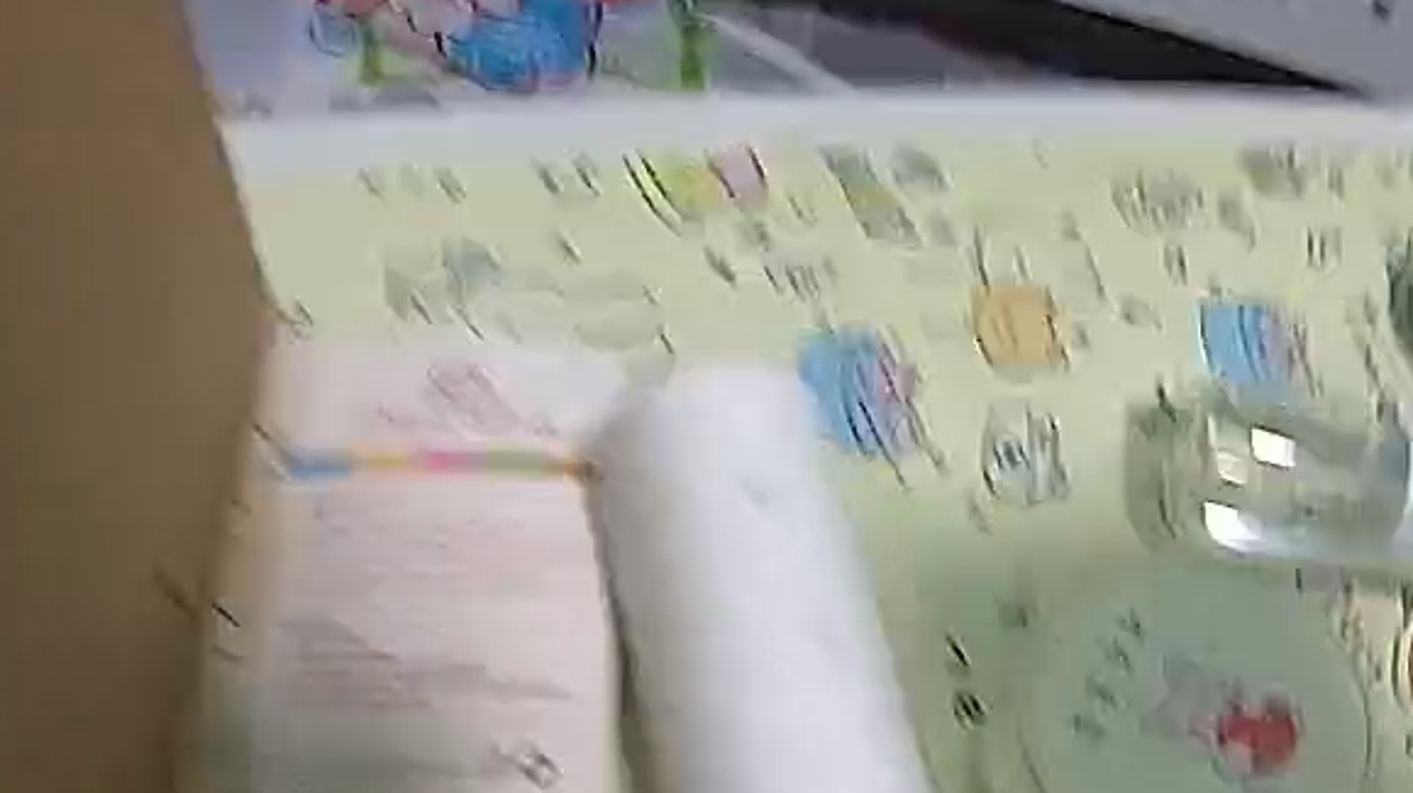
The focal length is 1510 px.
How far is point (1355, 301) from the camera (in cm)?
36.1
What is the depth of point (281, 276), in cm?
33.2
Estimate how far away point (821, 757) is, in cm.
26.4
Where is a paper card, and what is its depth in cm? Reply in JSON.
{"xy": [423, 650], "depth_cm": 29.1}
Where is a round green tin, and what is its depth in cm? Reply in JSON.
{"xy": [1192, 747], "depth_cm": 29.4}
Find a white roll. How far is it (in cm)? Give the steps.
Location: (765, 699)
Edges: (618, 691), (878, 626)
Size in the image = sqrt((878 - 618)**2 + (691 - 626)**2) = 268 px
Physical size ~ 5.2 cm
Distance from the camera = focal length * physical size / size in the image = 1510 * 5.2 / 268 = 29.3 cm
